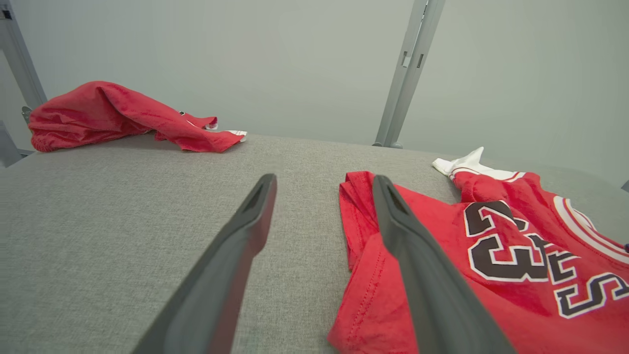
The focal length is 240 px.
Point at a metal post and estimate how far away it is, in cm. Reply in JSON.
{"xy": [407, 74], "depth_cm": 64.8}
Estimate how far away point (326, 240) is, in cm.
22.8
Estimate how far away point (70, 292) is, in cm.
16.2
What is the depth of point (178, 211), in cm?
23.6
